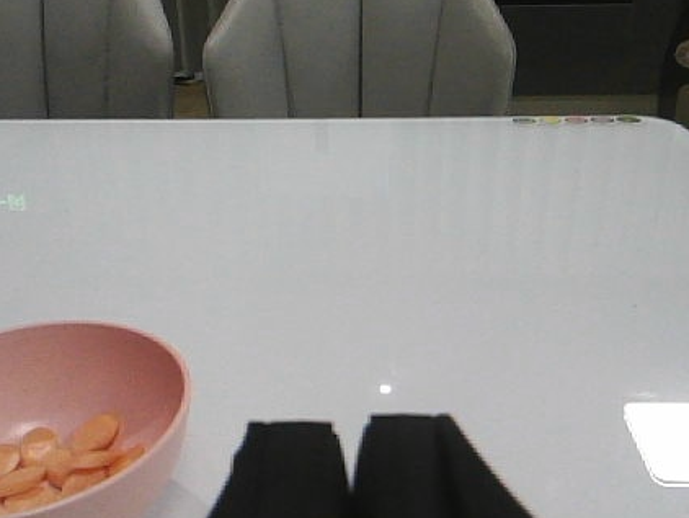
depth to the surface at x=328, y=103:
125.7cm
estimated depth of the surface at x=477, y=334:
47.7cm
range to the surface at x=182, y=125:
86.9cm
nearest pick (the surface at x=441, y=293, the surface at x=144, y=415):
The surface at x=144, y=415
